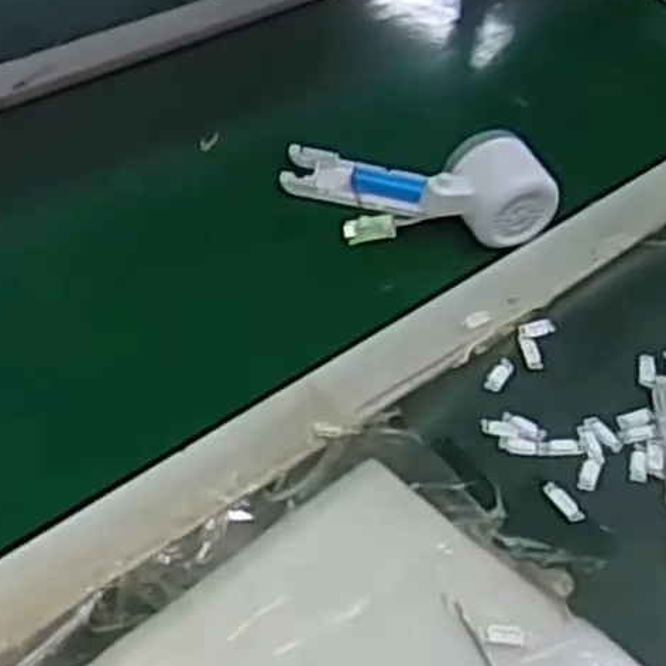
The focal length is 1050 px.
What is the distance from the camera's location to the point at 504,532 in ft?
1.74

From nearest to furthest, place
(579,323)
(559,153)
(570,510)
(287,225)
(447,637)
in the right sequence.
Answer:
(447,637) → (570,510) → (579,323) → (287,225) → (559,153)

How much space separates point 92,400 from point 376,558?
374 millimetres

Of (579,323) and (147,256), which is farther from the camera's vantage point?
(147,256)

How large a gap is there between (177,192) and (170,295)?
0.259 ft

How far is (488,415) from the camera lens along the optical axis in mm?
579

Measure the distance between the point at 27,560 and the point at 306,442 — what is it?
0.15 metres

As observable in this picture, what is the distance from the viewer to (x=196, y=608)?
470 millimetres

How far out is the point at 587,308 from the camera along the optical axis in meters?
0.63

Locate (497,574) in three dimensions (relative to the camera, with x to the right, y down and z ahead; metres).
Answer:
(0.076, 0.112, 0.502)

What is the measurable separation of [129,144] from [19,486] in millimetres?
274

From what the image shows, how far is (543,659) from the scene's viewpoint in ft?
1.55

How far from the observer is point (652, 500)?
55.4 centimetres

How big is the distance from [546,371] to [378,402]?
0.10 meters

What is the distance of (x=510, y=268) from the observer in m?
0.65

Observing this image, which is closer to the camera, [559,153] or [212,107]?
[212,107]

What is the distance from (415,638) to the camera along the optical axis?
1.559 feet

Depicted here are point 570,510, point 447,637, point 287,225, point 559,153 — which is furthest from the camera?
point 559,153

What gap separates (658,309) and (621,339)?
4.0 cm

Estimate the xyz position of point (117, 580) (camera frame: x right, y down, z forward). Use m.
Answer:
(-0.096, 0.110, 0.475)

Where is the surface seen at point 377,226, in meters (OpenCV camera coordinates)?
(0.027, -0.066, 0.650)

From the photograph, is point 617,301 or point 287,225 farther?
point 287,225

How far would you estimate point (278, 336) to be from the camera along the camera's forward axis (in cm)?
76.4
